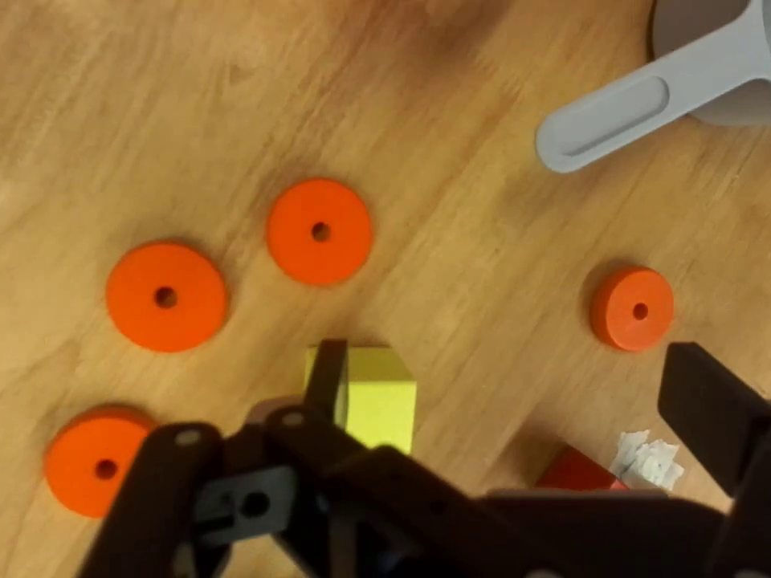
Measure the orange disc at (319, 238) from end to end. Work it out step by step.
Real span ≈ 3.6 cm
Opposite edges: (319, 179), (319, 284)
Span in pixels = 284 - 179 = 105 px
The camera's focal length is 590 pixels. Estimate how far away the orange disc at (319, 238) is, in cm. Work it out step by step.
Distance = focal length × real span / span in pixels = 590 × 3.6 / 105 = 20.2 cm
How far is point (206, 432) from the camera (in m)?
0.108
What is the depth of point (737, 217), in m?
0.272
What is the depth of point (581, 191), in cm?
24.5
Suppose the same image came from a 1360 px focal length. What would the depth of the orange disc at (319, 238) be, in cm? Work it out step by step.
Distance = focal length × real span / span in pixels = 1360 × 3.6 / 105 = 46.6 cm
